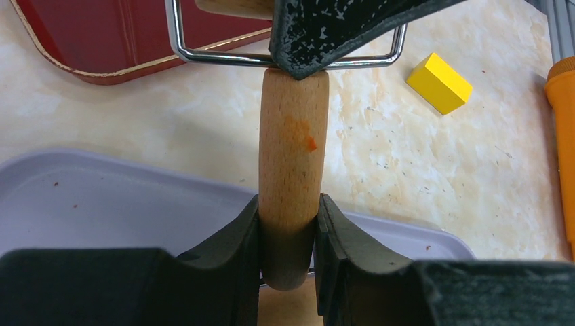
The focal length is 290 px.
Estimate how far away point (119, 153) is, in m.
0.17
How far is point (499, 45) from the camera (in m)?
0.36
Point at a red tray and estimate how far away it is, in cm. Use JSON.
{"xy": [100, 37], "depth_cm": 18.5}
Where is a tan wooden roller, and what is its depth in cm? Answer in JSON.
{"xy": [294, 98], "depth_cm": 8.9}
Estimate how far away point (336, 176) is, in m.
0.21
